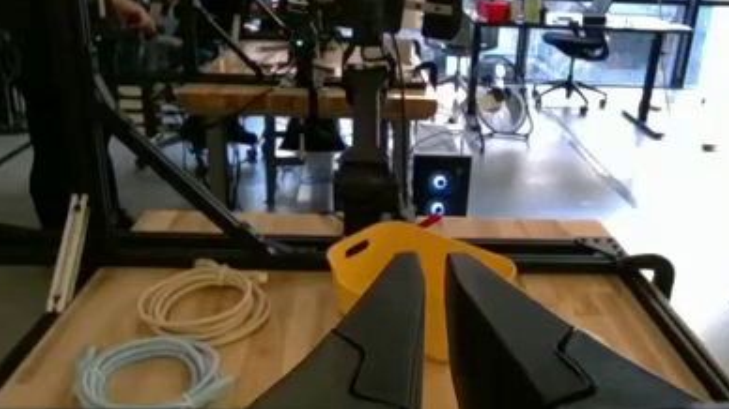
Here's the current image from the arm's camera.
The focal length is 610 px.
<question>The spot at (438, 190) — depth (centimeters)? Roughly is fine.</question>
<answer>around 239 cm</answer>
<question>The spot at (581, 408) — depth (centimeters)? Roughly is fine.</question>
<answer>around 6 cm</answer>
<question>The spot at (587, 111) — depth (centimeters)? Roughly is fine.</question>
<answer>around 481 cm</answer>
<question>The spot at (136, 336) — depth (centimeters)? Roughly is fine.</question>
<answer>around 70 cm</answer>
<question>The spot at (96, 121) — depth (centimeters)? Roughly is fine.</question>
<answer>around 77 cm</answer>
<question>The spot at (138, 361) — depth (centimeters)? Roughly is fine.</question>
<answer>around 66 cm</answer>
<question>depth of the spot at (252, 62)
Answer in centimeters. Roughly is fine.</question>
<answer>around 184 cm</answer>
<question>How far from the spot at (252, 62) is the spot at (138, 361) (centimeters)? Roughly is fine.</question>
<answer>around 132 cm</answer>
